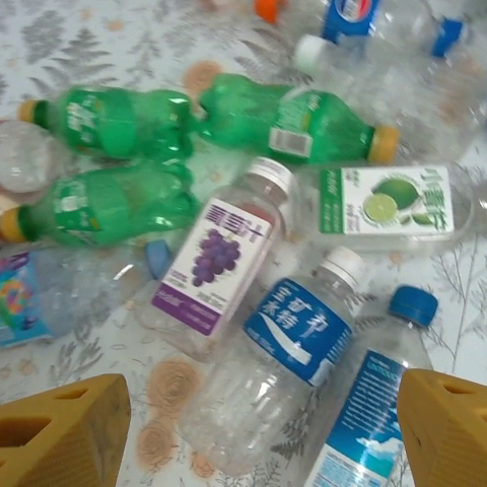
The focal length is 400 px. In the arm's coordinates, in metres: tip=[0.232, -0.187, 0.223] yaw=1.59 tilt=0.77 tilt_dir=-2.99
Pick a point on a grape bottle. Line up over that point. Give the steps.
Grape bottle: pixel (219, 260)
Spot straight below the gripper: (298, 381)
Offset right in the picture ≈ -0.054 m
Offset up in the picture ≈ 0.084 m
Picture right, in the arm's axes = (cos(yaw), sin(yaw)) = (cos(1.59), sin(1.59)) = (-0.019, 1.000)
Picture up, in the arm's axes = (-sin(yaw), cos(yaw)) = (-1.000, -0.019)
Move = offset right × picture right + offset up × picture up = -0.054 × (-0.019, 1.000) + 0.084 × (-1.000, -0.019) = (-0.083, -0.056) m
New position = tip + move = (0.232, -0.187) + (-0.083, -0.056) = (0.149, -0.243) m
Length of the move = √((-0.083)² + (-0.056)²) = 0.100 m
Lined up already (within 0.02 m)? 0.100 ≥ 0.02, so no
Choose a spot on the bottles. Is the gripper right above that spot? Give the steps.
Bottles: pixel (289, 122)
Spot straight below the gripper: (298, 381)
Offset right in the picture ≈ 0.002 m
Offset up in the picture ≈ 0.185 m
Picture right, in the arm's axes = (cos(yaw), sin(yaw)) = (cos(1.59), sin(1.59)) = (-0.019, 1.000)
Picture up, in the arm's axes = (-sin(yaw), cos(yaw)) = (-1.000, -0.019)
Move = offset right × picture right + offset up × picture up = 0.002 × (-0.019, 1.000) + 0.185 × (-1.000, -0.019) = (-0.185, -0.002) m
New position = tip + move = (0.232, -0.187) + (-0.185, -0.002) = (0.047, -0.189) m
Length of the move = √((-0.185)² + (-0.002)²) = 0.185 m
Lined up (within 0.02 m)? 0.185 ≥ 0.02, so no
